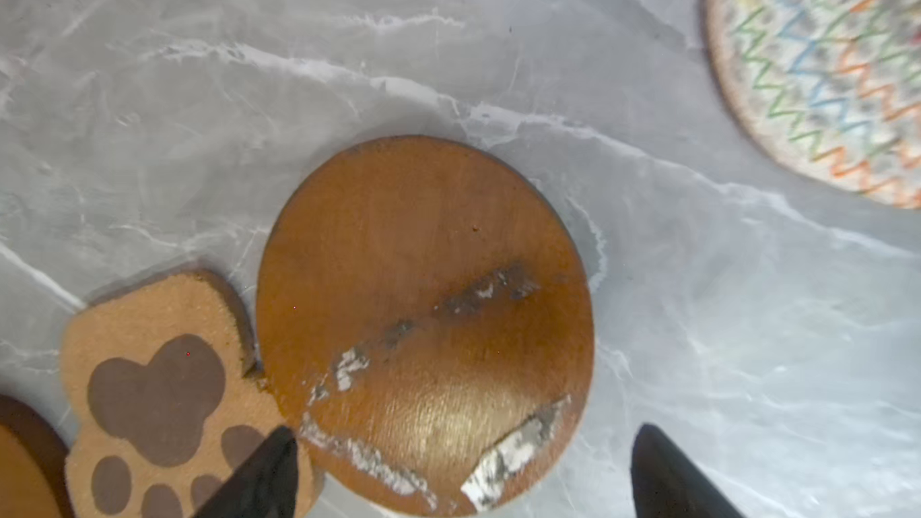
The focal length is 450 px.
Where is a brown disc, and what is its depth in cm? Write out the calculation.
Position in the image: (425, 328)
Endpoints: (407, 136), (443, 517)
Span in the image = sqrt((443 - 407)**2 + (517 - 136)**2) = 383 px
Real span ~ 10.8 cm
Distance = focal length * real span / span in the image = 450 * 10.8 / 383 = 12.7 cm
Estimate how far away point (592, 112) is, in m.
0.131
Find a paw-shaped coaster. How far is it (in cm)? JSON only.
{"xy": [156, 359], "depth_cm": 17.0}
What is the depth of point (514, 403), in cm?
13.0
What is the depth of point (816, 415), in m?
0.120
